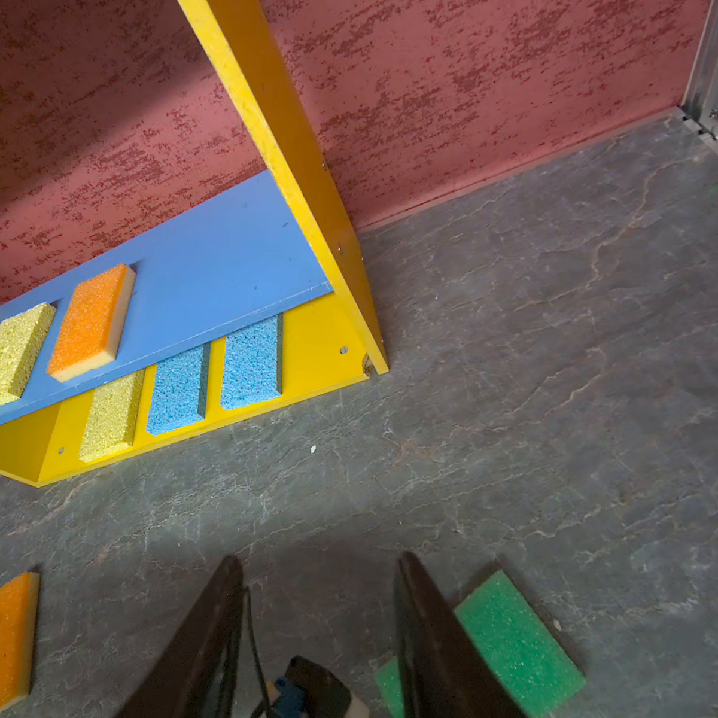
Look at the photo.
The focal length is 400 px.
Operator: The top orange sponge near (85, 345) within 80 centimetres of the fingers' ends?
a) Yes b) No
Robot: a) Yes
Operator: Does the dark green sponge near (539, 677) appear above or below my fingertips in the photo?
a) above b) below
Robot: b) below
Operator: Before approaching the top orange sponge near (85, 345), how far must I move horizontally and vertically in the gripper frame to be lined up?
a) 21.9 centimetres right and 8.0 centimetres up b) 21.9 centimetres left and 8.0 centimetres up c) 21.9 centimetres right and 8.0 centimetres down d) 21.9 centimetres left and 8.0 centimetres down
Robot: d) 21.9 centimetres left and 8.0 centimetres down
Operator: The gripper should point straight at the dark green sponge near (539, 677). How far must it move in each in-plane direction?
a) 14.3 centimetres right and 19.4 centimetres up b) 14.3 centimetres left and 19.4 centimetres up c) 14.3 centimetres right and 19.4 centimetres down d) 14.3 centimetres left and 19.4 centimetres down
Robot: c) 14.3 centimetres right and 19.4 centimetres down
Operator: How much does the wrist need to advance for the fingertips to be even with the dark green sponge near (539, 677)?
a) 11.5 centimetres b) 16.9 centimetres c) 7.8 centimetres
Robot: c) 7.8 centimetres
